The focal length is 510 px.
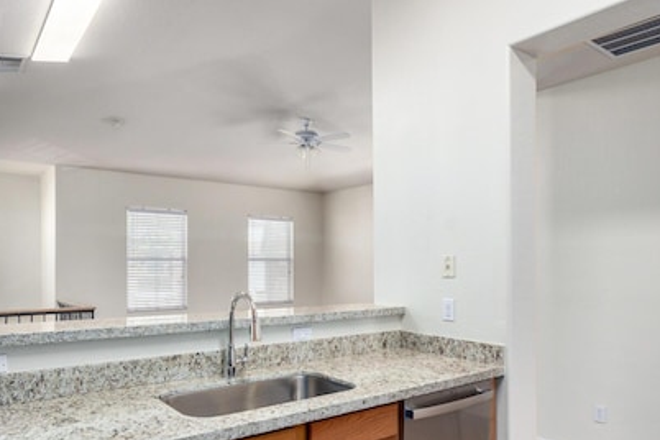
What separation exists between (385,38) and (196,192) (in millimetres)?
5674

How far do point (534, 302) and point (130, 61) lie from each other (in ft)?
10.2

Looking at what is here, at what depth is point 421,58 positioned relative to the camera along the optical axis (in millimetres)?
2735

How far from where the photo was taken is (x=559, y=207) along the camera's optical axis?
3.74 m

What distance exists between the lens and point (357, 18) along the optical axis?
3389 millimetres

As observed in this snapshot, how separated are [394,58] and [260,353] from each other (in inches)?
68.2

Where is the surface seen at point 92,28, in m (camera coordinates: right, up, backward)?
(-1.48, 1.18, -3.27)

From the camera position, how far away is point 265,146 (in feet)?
20.3

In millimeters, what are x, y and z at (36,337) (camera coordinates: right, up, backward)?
(-957, -384, -1606)

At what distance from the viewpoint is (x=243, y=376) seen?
1.98 meters

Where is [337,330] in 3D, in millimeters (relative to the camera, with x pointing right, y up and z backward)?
(34, -541, -2447)

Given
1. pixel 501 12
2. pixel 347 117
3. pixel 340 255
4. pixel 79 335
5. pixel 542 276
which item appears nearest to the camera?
pixel 79 335

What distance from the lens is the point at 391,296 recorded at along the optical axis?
2769 mm

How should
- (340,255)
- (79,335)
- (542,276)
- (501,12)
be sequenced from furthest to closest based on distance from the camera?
1. (340,255)
2. (542,276)
3. (501,12)
4. (79,335)

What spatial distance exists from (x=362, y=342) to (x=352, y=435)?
32.6 inches

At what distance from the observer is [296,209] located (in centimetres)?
930

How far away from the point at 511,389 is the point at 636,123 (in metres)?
2.11

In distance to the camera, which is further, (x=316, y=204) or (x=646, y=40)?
(x=316, y=204)

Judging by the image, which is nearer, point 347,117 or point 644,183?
point 644,183

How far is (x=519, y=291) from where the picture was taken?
229 centimetres

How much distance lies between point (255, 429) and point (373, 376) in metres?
0.70

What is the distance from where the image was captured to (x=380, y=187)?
2.88m
